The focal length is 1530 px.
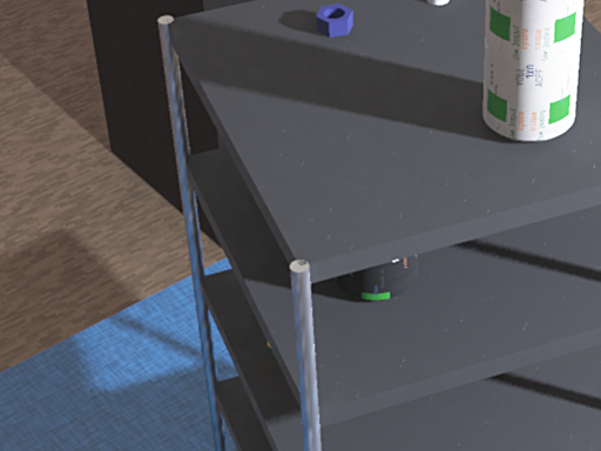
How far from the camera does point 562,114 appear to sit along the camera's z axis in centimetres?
107.0

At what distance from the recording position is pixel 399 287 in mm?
1157

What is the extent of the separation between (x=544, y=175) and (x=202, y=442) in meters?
0.882

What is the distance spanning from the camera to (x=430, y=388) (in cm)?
110.7

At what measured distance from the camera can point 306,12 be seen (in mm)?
1235

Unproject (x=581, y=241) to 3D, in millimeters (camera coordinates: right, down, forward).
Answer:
(224, 13, 1208)

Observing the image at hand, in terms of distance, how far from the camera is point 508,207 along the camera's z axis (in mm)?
1028

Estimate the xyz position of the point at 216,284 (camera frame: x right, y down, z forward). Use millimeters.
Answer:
(-77, 54, 1401)

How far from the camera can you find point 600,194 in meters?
1.047

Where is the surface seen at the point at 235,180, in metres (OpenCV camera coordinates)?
(-0.055, -0.038, 1.294)

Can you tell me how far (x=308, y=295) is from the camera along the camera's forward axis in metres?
1.003

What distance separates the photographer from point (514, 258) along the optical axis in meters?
1.196

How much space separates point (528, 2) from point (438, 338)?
267 mm

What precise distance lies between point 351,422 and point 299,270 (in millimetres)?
303

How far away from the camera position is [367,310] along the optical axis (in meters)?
1.159

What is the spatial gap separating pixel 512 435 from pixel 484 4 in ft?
1.149
